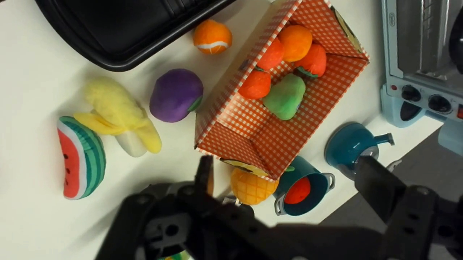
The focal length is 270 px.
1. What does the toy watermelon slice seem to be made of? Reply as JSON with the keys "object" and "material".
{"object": "toy watermelon slice", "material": "soft fabric"}
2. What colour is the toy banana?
The toy banana is yellow.
3. How wide do my fingers need to spread to hold the purple eggplant at 177,94, in cm?
Approx. 6.8 cm
4. What's the range from the camera to the watermelon plush at 81,159, in cm?
Approx. 36.7 cm
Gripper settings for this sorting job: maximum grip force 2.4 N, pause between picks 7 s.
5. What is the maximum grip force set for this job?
The maximum grip force is set to 2.4 N.
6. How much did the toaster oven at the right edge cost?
I can't tell from the photo what the toaster oven cost.
